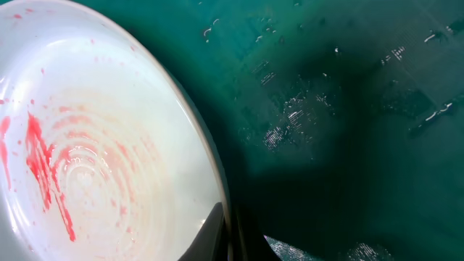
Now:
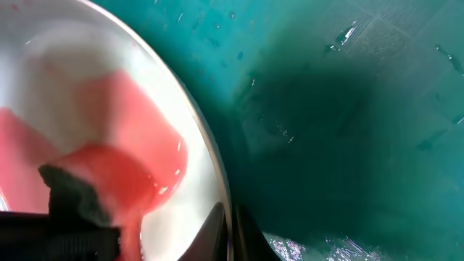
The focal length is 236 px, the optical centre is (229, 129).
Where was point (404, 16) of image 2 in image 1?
out of view
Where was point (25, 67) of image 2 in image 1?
out of view
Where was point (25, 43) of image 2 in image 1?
out of view
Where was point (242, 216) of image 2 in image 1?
on the gripper
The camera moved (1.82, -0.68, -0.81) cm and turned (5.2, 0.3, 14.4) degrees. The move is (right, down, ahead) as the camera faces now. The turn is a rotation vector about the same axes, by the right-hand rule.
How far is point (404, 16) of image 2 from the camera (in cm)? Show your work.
Same point in image 1: out of view, so can't triangulate
Depth by eye: about 6.8 cm
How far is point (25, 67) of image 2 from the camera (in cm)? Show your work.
Same point in image 1: out of view, so can't triangulate
Depth by eye: about 12.6 cm
